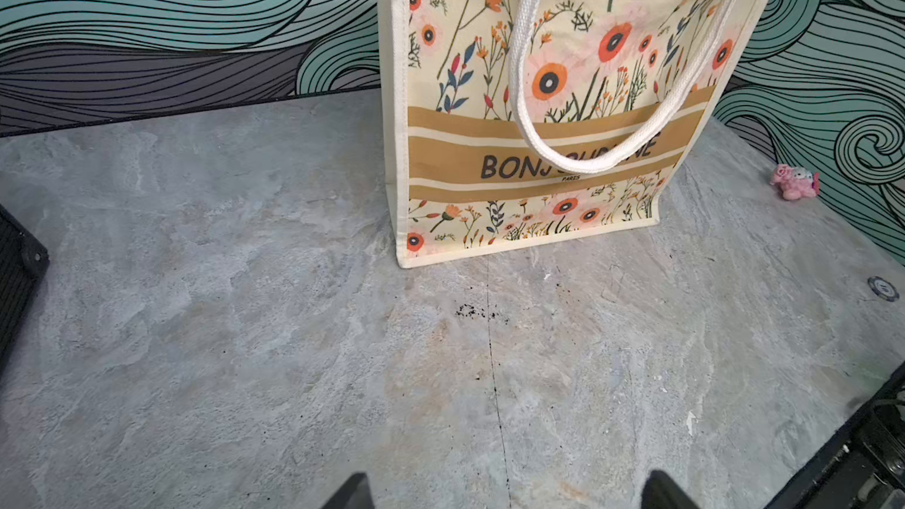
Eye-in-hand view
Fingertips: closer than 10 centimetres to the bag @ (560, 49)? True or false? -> False
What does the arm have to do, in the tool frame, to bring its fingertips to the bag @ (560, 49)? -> Right by 3.9 centimetres, up by 8.6 centimetres, forward by 26.2 centimetres
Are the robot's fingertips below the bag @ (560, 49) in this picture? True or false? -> True
